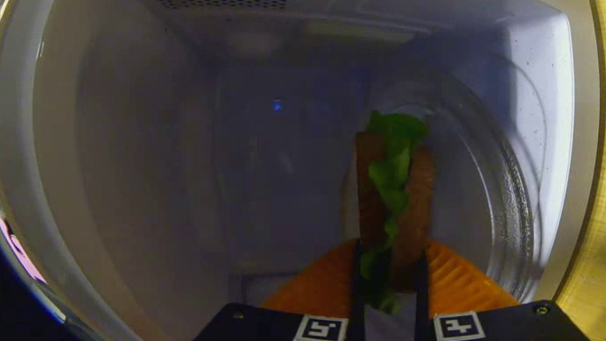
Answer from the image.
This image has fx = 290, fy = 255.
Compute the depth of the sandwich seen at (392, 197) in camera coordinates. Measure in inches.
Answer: 4.4 in
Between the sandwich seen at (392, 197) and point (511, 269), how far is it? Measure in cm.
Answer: 8.9 cm
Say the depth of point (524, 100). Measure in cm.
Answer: 9.2 cm
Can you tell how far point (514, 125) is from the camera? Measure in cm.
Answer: 10.1 cm
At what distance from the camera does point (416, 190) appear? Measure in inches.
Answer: 4.4 in
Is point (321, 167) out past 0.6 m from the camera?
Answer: no
